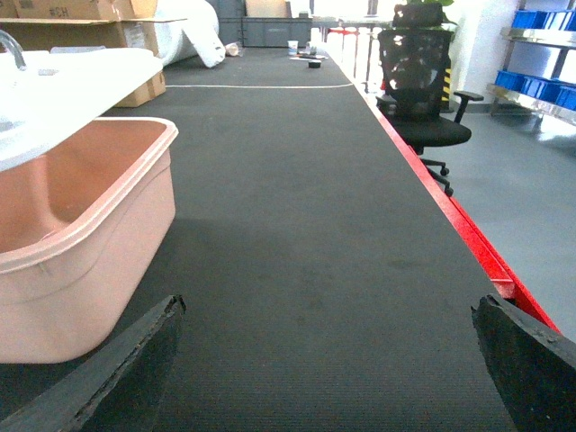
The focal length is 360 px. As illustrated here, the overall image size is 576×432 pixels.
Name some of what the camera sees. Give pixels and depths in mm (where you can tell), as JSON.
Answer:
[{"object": "cardboard box", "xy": [91, 37], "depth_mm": 1059}, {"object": "office chair", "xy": [418, 100]}]

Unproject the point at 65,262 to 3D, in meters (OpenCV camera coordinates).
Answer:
(-0.170, 0.029, 0.266)

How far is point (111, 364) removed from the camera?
2.94 inches

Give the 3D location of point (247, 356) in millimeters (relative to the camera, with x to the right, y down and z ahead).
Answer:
(-44, 128, 346)

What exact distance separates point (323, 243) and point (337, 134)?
1.682ft

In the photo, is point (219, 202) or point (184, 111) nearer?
point (219, 202)

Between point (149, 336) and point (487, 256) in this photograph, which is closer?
point (149, 336)

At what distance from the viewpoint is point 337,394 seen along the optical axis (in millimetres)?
315

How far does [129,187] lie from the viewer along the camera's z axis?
1.107 ft

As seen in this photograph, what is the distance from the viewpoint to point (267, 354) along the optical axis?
13.73 inches

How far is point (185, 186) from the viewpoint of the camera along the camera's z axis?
66.7 centimetres

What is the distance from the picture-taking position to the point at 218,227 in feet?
1.775

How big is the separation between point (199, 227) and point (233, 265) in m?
0.113

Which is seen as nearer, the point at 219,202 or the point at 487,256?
the point at 487,256

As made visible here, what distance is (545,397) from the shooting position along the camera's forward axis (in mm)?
74

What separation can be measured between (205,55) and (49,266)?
1894 millimetres

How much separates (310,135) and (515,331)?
888mm

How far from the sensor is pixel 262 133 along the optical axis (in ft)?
3.102
